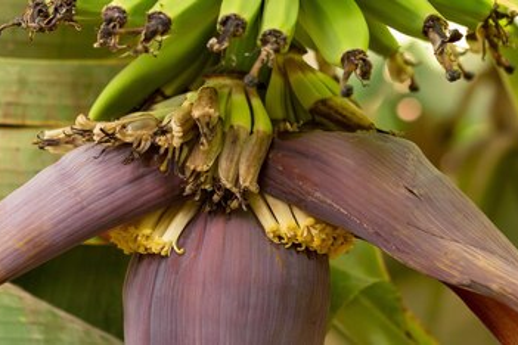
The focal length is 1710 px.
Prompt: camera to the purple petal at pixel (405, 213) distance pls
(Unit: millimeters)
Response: approx. 902 mm

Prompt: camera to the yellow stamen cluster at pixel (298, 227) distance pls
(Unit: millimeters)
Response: approx. 937 mm

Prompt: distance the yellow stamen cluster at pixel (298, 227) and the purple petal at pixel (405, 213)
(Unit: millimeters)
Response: approx. 65 mm

